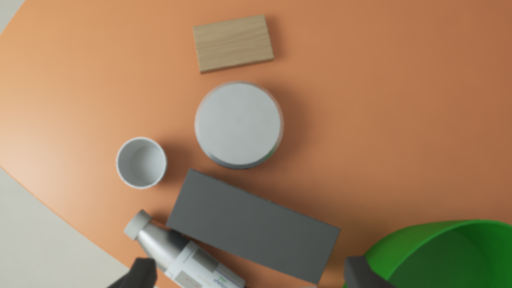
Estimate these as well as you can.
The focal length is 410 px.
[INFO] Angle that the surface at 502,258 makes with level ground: 83 deg
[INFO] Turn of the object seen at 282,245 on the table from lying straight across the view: 22 deg
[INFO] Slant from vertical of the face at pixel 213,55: 90 deg
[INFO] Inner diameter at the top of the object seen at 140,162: 2 in
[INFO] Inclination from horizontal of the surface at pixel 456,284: 0 deg
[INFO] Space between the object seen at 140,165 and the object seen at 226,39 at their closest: 3 in
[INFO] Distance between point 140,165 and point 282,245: 7 in
